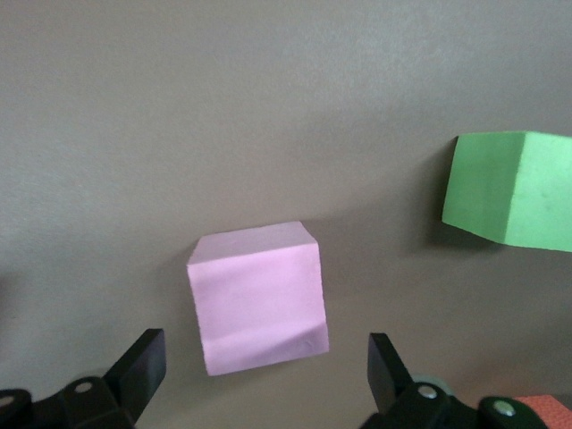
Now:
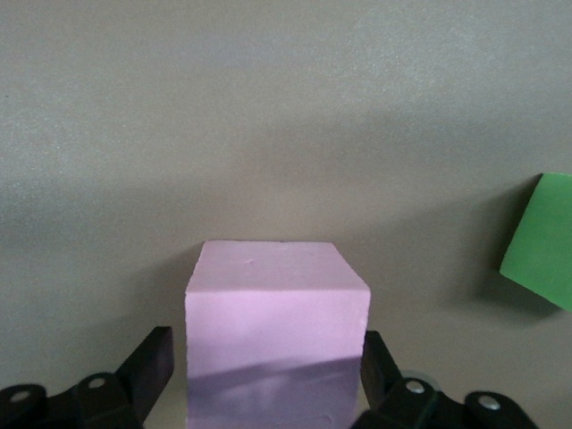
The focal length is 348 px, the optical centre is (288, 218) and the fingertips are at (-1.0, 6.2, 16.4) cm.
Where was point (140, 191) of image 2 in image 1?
[146, 207]
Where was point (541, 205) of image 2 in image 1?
[460, 160]
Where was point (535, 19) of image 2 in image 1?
[422, 20]
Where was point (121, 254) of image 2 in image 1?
[140, 258]
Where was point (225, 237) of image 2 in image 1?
[216, 230]
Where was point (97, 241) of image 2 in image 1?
[120, 251]
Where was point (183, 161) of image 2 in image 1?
[174, 178]
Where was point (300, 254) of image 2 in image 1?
[272, 231]
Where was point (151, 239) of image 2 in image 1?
[160, 242]
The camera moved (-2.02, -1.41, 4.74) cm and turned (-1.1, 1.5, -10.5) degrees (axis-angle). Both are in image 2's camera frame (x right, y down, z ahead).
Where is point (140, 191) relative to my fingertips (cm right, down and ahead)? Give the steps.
Match in image 1: (146, 207)
Lens distortion: small
Without the rotation = (146, 207) rotated by (1.1, -1.5, 10.5) degrees = (140, 173)
Disparity in y = 173 - 191 = -18 px
Pixels from centre = 173 - 218 = -45 px
Depth = (focal length * move down - pixels from centre * move ahead) / disparity = (348 * (-1.41) - (-45) * 4.74) / (-18) = (-490.68 - (-213.3)) / (-18) = -277.38 / (-18) = 15.4 cm
Right of the camera = (x - centre x) * depth / focal length = (140 - 288) * 15.4 / 348 = -6.5 cm
Down from the camera = (y - centre y) * depth / focal length = (191 - 218) * 15.4 / 348 = -1.2 cm
From the fingertips = (right, down, depth) - fingertips = (-6.5, -1.2, 15.4) - (-1.0, 6.2, 16.4) = (-5.5, -7.4, -1.0) cm
Between the fingers? no
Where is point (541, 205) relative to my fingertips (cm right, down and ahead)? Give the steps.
Match in image 1: (460, 160)
Lens distortion: small
Without the rotation = (460, 160) rotated by (1.1, -1.5, 10.5) degrees = (457, 185)
Disparity in x = 457 - 541 = -84 px
Pixels from centre = 457 - 288 = 169 px
Depth = (focal length * move right - pixels from centre * move ahead) / disparity = (348 * (-2.02) - 169 * 4.74) / (-84) = (-702.96 - 801.06) / (-84) = -1504.02 / (-84) = 17.9 cm
Right of the camera: about 13.2 cm
Down from the camera: about -0.7 cm
From the fingertips = (right, down, depth) - fingertips = (13.2, -0.7, 17.9) - (-1.0, 6.2, 16.4) = (14.2, -6.9, 1.5) cm
Between the fingers? no
